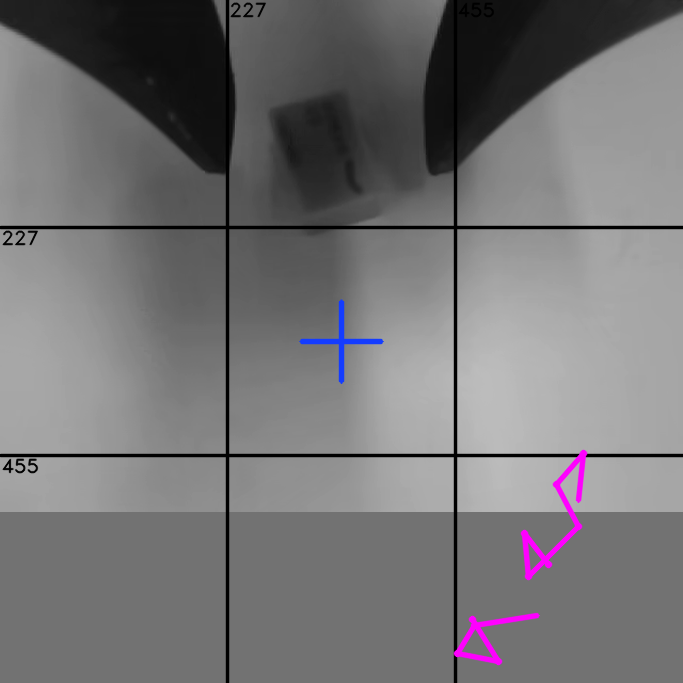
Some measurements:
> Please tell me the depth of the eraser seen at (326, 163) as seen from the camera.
13cm
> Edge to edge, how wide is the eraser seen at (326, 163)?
2cm
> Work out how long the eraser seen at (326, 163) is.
3cm
